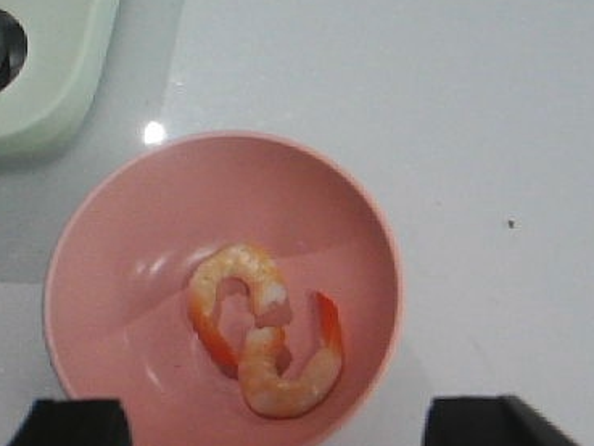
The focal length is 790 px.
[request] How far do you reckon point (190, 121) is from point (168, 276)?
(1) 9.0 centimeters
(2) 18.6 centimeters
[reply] 1
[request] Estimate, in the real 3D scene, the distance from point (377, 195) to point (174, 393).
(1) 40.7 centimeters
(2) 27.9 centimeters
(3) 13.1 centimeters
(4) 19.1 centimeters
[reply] 3
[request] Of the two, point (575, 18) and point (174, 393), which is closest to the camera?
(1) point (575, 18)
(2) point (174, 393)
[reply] 2
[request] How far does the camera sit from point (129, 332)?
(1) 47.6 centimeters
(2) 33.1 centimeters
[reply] 2
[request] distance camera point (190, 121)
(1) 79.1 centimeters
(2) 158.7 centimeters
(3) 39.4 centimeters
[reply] 3
